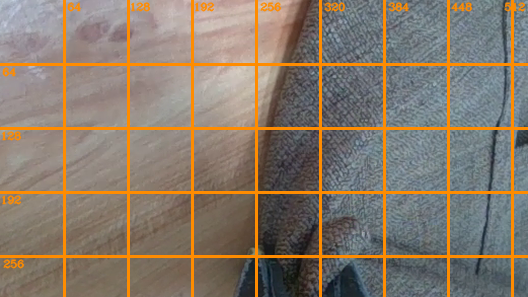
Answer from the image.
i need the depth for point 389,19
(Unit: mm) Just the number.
156
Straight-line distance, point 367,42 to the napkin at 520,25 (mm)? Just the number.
67
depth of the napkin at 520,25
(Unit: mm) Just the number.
193
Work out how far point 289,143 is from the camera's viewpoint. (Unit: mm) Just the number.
146
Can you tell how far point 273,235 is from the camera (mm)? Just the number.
148
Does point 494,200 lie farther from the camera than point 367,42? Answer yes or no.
yes
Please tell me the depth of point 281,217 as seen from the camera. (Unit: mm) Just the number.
148
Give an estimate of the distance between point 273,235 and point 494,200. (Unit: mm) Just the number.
96
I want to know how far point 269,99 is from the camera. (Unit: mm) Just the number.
141
